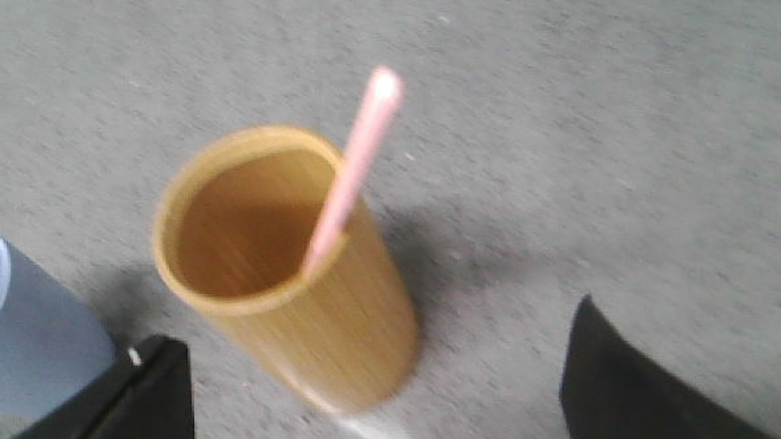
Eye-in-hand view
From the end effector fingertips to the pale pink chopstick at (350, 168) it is 9.0cm.
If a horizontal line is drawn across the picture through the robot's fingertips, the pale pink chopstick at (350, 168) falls above it.
